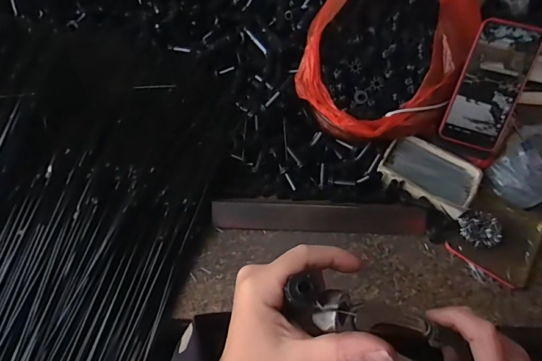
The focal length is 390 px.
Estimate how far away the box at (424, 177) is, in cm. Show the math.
Endpoints: (386, 150), (474, 198)
Real size ≈ 14.3 cm
Size in pixels = √((474 − 386)² + (198 − 150)²) = 100 px
Distance = focal length × real size ÷ size in pixels = 390 × 14.3 ÷ 100 = 55.8 cm
